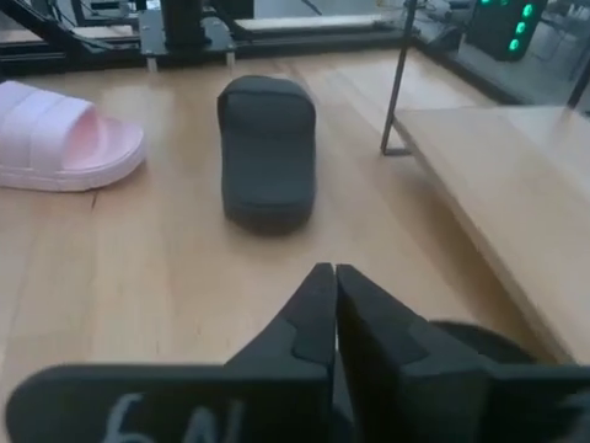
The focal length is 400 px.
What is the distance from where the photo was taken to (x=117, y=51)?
0.535 m

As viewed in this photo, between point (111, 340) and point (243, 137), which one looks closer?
point (111, 340)

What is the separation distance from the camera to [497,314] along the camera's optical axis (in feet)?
0.876

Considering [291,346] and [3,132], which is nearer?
[291,346]

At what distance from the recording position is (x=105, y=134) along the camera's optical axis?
371 millimetres

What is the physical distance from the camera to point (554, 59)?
10.837ft

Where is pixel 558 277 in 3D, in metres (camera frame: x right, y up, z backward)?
(0.156, -0.033, -0.233)

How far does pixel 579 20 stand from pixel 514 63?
1.724 feet

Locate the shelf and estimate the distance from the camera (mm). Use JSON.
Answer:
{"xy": [535, 196], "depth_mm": 293}

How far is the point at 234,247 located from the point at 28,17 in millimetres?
426

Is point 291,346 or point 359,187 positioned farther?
point 359,187

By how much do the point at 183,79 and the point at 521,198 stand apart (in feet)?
1.415

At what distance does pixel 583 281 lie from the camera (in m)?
0.231

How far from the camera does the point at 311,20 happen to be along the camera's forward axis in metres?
0.704

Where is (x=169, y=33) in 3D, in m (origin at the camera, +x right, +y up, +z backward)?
(-0.174, 0.259, -0.549)

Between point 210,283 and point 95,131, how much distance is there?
195 mm

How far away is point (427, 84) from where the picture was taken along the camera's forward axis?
55.0 cm

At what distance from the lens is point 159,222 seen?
12.68 inches
